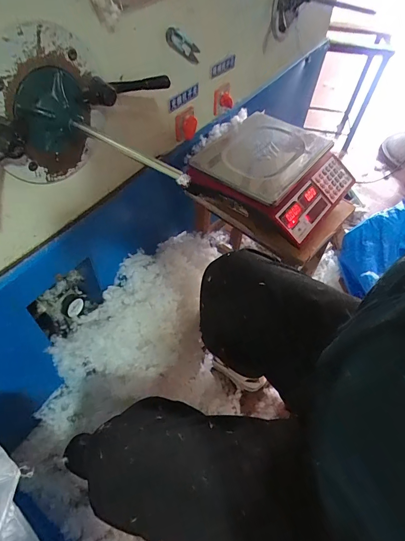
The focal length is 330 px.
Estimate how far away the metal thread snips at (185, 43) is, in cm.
63.0
